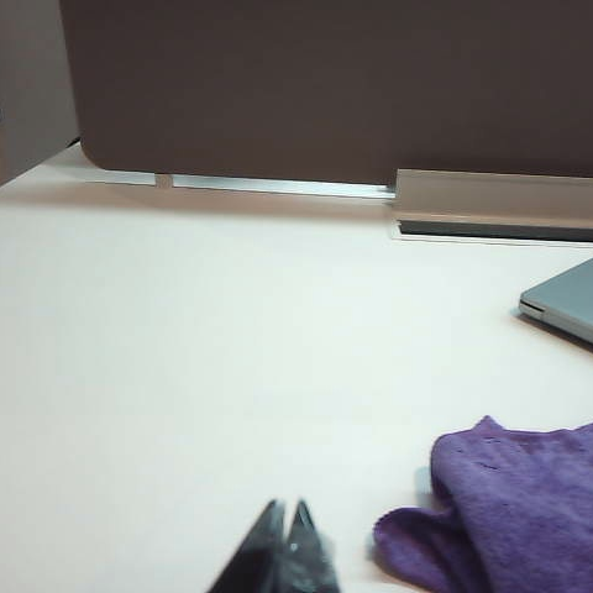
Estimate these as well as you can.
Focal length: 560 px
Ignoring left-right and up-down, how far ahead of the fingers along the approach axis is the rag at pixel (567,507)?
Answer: 0.125 meters
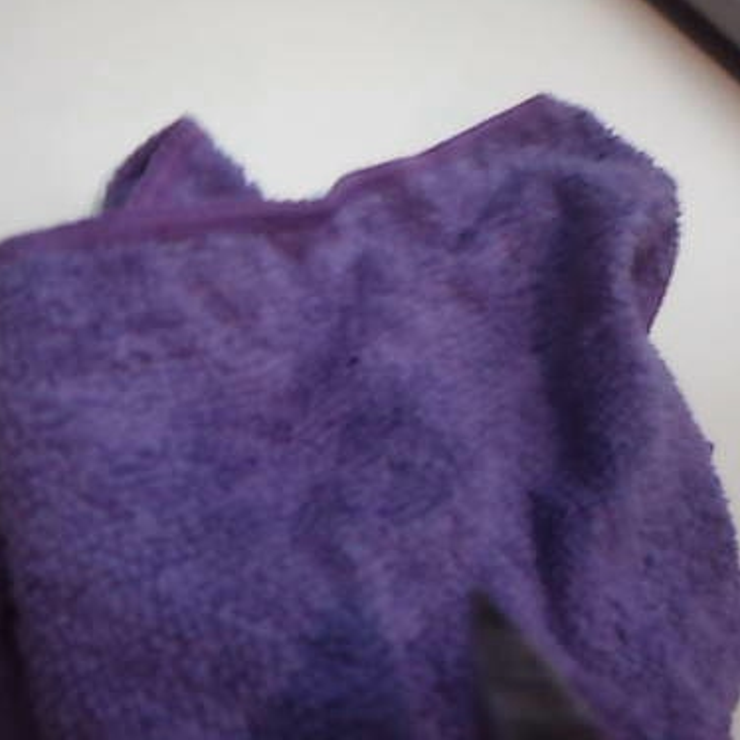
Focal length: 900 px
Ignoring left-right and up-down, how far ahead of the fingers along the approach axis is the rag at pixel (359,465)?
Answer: 0.046 meters
